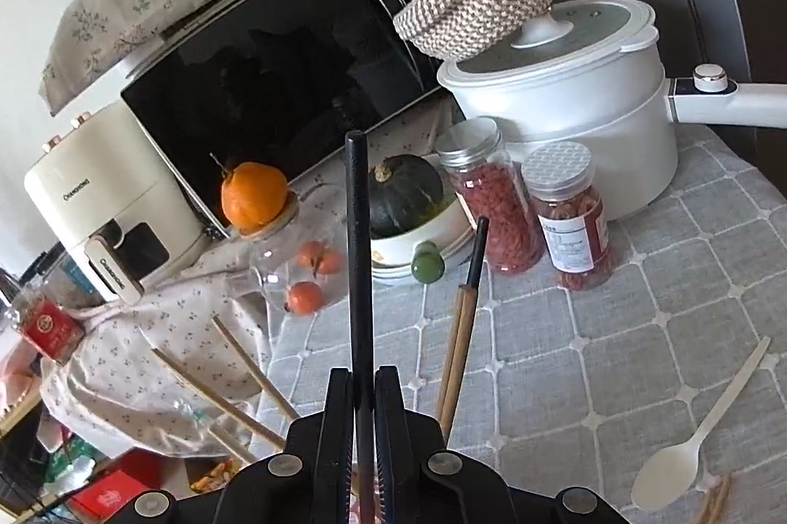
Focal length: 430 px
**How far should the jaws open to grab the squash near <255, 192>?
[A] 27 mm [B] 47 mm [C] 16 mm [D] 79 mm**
[D] 79 mm

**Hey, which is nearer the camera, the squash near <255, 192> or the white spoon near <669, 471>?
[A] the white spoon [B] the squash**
[A] the white spoon

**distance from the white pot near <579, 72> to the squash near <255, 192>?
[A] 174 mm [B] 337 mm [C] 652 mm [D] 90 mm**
[B] 337 mm

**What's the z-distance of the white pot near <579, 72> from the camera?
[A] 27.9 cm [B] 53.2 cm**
[A] 27.9 cm

